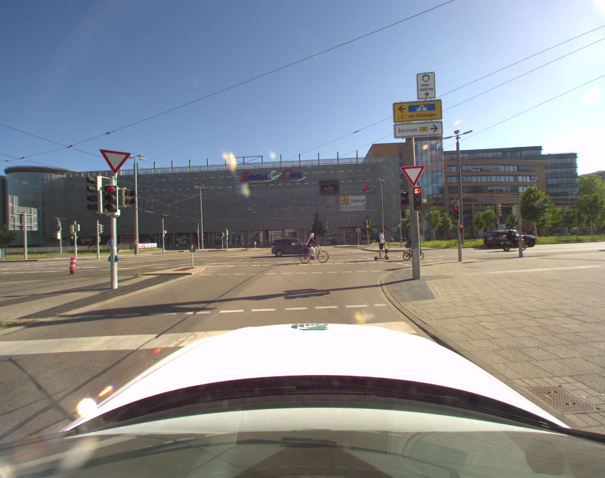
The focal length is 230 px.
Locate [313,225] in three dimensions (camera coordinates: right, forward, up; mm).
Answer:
(1624, 54014, 2933)

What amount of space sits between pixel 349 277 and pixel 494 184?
266ft

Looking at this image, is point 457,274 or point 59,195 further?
point 59,195

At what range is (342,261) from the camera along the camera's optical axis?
46.6 feet

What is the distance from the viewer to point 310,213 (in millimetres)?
62762

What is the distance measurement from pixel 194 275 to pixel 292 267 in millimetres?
4597

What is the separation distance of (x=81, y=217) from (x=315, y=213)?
225 ft

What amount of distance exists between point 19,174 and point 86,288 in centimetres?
9970

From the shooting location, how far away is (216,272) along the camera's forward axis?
10.4 metres

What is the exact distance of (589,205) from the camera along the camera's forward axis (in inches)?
1158

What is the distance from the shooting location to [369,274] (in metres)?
9.51

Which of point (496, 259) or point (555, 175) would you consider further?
point (555, 175)

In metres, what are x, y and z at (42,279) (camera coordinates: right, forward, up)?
(-11.21, 9.59, -1.73)

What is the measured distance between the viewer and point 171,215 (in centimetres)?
6498

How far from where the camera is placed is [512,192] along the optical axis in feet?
222

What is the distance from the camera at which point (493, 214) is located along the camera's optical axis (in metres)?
43.2

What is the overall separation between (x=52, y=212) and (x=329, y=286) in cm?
9679

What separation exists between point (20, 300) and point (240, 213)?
5977 cm

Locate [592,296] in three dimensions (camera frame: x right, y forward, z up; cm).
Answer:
(589, 467, -121)

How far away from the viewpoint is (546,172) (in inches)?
2770

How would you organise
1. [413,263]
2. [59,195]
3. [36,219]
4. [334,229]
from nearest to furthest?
[413,263] → [36,219] → [334,229] → [59,195]

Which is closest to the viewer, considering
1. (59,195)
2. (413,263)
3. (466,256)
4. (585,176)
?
(413,263)
